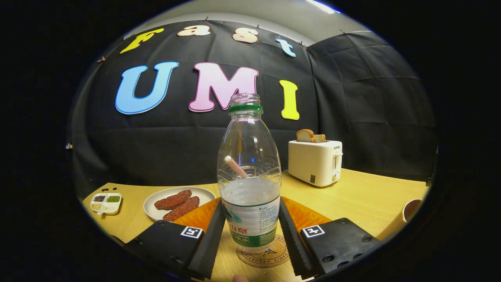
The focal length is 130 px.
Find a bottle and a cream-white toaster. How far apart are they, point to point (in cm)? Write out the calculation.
Bottle: at (249, 171), depth: about 9.9 cm
Cream-white toaster: at (315, 158), depth: about 36.2 cm
Offset in the image plane: about 19.2 cm
Depth offset = 36.2 - 9.9 = 26.3 cm
Total distance = sqrt(offset in the image plane^2 + depth offset^2) = sqrt(19.2^2 + 26.3^2) = 32.6 cm
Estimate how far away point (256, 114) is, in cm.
11.0
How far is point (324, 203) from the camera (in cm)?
26.9
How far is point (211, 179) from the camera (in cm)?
51.1
